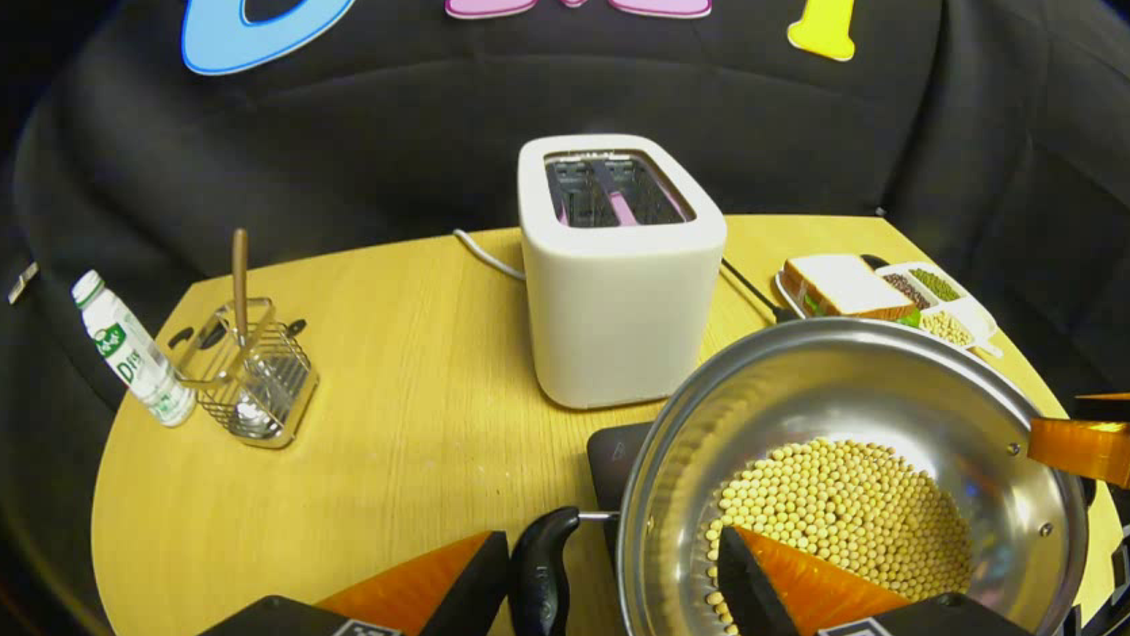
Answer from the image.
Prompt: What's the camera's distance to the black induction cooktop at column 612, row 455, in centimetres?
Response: roughly 24.3cm

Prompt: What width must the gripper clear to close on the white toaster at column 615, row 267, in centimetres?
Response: roughly 11.3cm

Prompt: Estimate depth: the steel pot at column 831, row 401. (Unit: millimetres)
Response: roughly 226mm

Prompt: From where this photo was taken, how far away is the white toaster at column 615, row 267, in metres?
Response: roughly 0.231m

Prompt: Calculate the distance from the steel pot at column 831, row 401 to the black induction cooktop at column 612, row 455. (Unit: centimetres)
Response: roughly 13.0cm

